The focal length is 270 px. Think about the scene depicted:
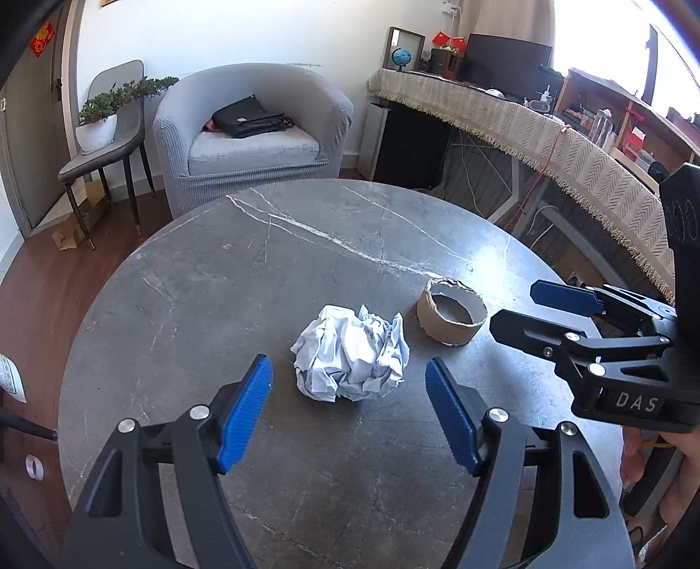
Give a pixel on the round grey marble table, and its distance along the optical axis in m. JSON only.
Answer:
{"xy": [184, 307], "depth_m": 0.158}

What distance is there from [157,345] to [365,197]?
251mm

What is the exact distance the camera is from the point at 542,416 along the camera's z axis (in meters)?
0.136

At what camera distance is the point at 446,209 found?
0.307 metres

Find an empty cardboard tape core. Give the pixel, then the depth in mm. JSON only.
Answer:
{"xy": [451, 311], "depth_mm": 191}

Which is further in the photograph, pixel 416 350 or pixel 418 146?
pixel 418 146

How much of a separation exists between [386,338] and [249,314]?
3.52 inches

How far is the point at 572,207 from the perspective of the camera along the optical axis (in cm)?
72.2

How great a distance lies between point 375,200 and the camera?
289 millimetres

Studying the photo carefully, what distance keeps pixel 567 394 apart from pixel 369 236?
0.223m

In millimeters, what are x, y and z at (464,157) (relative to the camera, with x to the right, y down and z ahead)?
(687, -775, 1332)

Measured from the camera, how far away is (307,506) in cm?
9.4

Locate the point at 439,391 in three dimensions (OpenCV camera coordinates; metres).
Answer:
(0.036, 0.040, 0.097)

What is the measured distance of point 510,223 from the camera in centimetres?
101.7

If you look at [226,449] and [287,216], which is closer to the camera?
[226,449]

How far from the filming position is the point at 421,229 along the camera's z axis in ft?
0.863

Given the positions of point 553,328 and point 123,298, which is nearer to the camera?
point 553,328

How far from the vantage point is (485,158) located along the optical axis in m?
1.204

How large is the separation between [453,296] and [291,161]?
2.828ft
